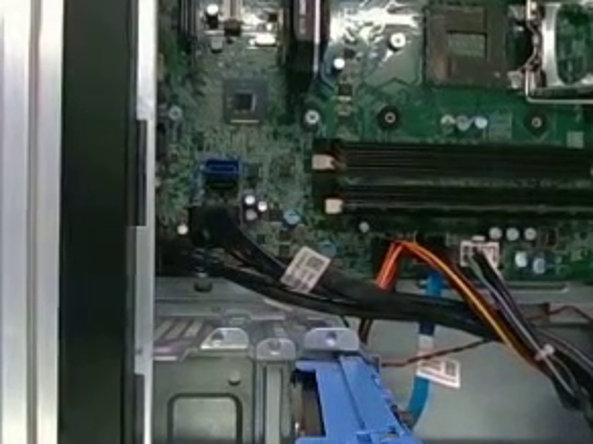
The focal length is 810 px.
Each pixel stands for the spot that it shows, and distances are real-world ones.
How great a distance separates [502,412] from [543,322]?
5.3 cm

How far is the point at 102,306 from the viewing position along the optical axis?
23.6 cm

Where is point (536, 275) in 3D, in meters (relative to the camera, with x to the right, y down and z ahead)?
(0.122, 0.027, 0.405)

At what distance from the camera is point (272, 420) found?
1.325 ft

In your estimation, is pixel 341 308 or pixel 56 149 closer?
pixel 341 308

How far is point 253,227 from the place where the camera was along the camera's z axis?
0.396 meters

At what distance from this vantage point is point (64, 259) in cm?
23.6

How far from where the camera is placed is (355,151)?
39.5 centimetres

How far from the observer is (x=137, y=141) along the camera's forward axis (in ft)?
0.800

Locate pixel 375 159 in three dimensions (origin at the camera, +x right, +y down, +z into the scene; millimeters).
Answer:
(39, -30, 396)

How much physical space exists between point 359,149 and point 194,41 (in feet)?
0.315

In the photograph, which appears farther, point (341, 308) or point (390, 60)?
point (390, 60)

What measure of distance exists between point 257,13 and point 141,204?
18.6 cm

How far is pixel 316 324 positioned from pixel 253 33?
5.85 inches

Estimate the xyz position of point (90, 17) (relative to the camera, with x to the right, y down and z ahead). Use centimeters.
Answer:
(-6.0, -6.0, 23.9)

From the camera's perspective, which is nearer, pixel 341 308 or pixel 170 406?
pixel 341 308

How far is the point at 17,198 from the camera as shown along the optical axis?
0.409 meters

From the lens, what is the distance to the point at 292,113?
40.2 centimetres

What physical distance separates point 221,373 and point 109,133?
19.9 cm

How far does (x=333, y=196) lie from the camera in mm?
390

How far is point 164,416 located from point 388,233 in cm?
14.5
